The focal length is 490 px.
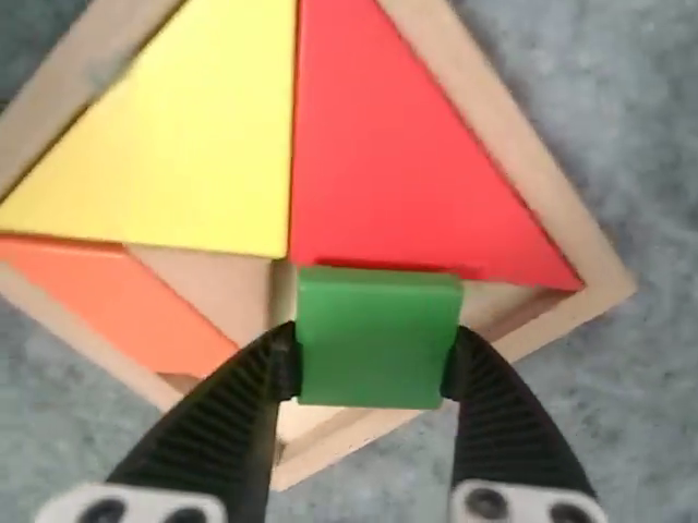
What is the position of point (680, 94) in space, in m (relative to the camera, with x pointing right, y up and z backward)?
(0.068, 0.036, -0.104)

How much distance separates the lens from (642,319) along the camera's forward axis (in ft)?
0.427

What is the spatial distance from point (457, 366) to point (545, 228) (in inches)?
1.45

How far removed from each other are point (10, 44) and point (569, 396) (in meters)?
0.164

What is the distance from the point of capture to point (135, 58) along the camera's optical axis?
94 millimetres

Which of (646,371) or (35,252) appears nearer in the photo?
(35,252)

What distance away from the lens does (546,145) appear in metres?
0.110

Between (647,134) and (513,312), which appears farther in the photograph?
(513,312)

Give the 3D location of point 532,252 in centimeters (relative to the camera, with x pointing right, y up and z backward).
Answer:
(3.9, 0.2, -11.1)

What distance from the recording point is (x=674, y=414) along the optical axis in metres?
0.146

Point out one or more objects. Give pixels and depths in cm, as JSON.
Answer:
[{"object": "red triangle", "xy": [393, 153], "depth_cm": 10.1}]

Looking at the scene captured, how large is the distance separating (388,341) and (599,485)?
0.104 m

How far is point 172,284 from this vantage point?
117 mm

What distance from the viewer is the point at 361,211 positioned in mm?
107

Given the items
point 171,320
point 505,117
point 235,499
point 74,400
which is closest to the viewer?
point 235,499

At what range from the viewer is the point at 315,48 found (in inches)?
3.63

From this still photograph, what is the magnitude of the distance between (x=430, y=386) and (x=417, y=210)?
4.2 cm

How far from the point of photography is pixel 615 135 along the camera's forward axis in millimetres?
108
